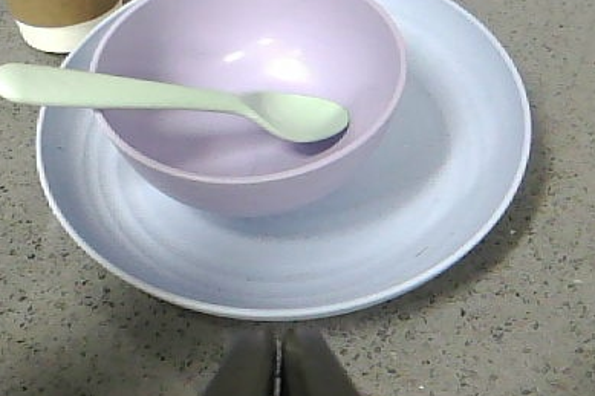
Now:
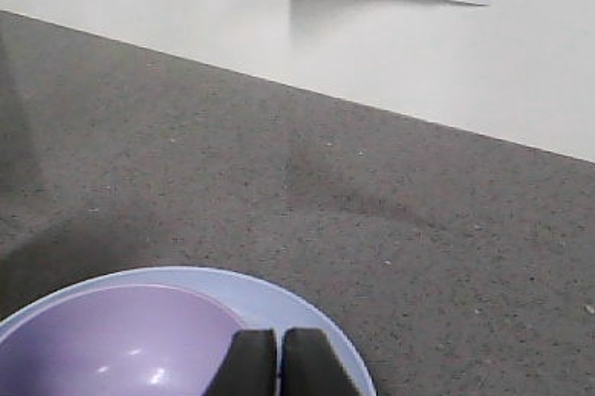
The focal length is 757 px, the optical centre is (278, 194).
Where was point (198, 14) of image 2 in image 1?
out of view
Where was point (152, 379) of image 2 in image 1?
[284, 73]
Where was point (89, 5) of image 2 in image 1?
out of view
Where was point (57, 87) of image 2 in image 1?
out of view
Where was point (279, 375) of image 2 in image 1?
on the gripper
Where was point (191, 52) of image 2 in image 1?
out of view
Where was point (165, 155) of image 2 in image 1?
out of view
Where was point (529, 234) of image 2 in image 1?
out of view
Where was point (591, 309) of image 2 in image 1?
out of view
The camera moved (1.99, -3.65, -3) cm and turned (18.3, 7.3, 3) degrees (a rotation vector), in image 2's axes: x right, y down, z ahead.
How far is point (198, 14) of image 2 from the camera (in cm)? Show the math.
Match in image 1: out of view, so can't triangulate
Estimated depth ≈ 79.3 cm
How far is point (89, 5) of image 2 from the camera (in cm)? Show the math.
Match in image 1: out of view, so can't triangulate
Estimated depth ≈ 87.2 cm
